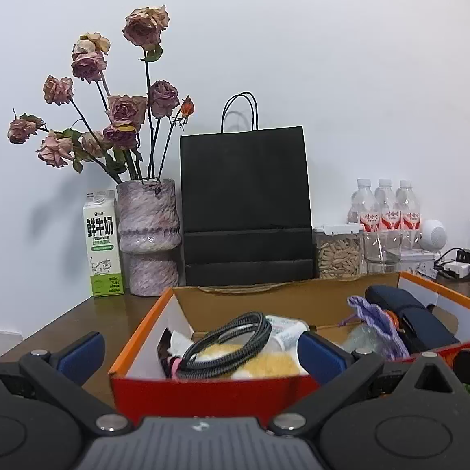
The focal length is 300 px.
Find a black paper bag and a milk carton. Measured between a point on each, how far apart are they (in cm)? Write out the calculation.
Black paper bag: pixel (245, 202), depth ≈ 57.8 cm
Milk carton: pixel (101, 231), depth ≈ 63.3 cm
Difference across the image ≈ 30.7 cm
Depth difference = 63.3 − 57.8 = 5.5 cm
Distance = √(difference across the image² + depth difference²) = √(30.7² + 5.5²) = 31.2 cm
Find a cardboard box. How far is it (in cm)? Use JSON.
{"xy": [142, 389], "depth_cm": 16.8}
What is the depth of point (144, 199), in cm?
58.5
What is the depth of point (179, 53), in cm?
64.0
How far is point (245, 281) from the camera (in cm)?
59.1
